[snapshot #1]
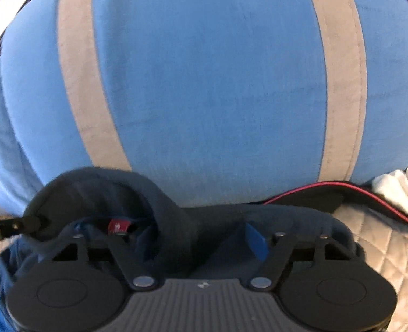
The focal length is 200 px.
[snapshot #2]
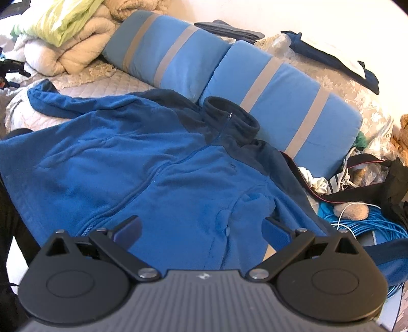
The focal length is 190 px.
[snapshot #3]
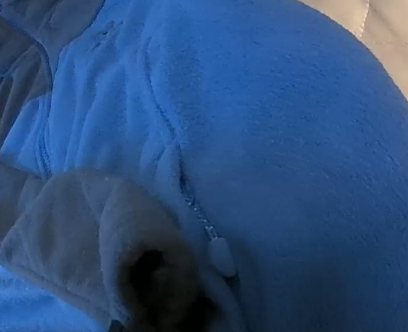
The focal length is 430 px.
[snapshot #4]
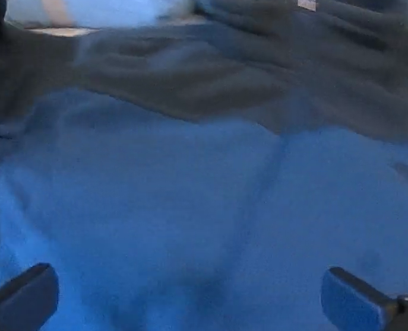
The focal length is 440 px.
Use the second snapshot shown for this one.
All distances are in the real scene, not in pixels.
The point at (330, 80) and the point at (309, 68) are 100 millimeters apart.
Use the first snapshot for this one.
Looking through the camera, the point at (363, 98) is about 122 millimeters away.
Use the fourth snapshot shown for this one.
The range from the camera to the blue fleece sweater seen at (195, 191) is 322 millimeters.
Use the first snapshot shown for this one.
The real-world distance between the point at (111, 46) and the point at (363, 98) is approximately 215 millimeters.
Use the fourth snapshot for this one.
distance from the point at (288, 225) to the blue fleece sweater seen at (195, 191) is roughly 72 millimeters
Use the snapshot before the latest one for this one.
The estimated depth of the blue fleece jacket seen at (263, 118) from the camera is 155 millimeters.
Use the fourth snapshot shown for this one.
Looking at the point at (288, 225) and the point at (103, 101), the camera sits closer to the point at (288, 225).
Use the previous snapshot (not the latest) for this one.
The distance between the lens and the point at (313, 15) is 156 millimeters.
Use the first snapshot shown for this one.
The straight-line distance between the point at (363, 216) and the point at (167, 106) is 236 millimeters.
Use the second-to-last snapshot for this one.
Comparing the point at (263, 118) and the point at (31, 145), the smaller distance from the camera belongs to the point at (263, 118).
